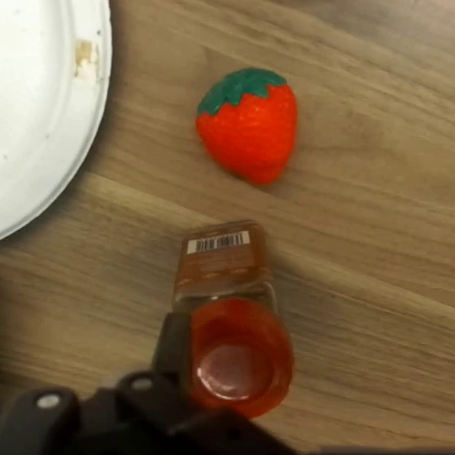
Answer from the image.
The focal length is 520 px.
Depth of the orange-red strawberry toy from the viewer? Tell me briefly. Answer: 8.5 inches or so.
Before I do anything, I need to know how wide the orange-red strawberry toy is. Tell me briefly. Answer: Probably around 1.7 inches.
